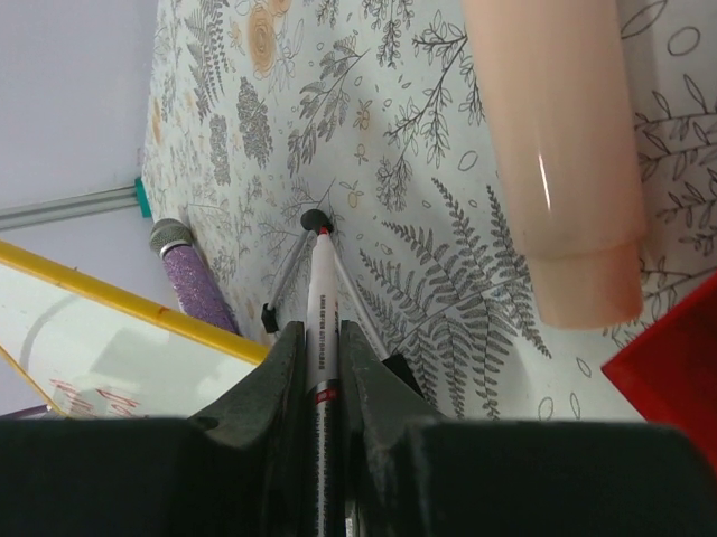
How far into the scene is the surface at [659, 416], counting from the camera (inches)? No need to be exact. approx. 4 inches
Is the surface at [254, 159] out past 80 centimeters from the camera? no
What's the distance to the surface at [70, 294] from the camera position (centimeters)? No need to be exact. approx. 19 centimeters
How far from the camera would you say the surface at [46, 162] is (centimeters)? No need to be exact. approx. 68 centimeters
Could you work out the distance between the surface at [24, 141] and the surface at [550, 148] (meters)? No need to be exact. approx. 0.71 meters
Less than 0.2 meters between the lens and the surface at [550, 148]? yes
